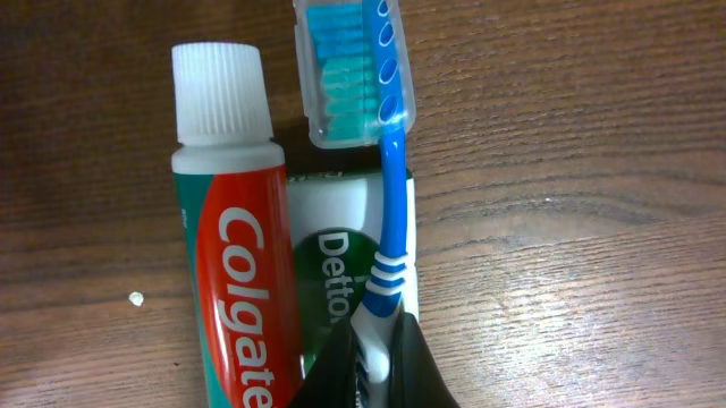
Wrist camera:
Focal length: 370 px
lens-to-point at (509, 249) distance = 5 inches
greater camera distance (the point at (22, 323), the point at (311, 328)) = the point at (22, 323)
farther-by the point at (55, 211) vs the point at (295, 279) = 1 inch
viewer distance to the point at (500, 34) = 4 inches
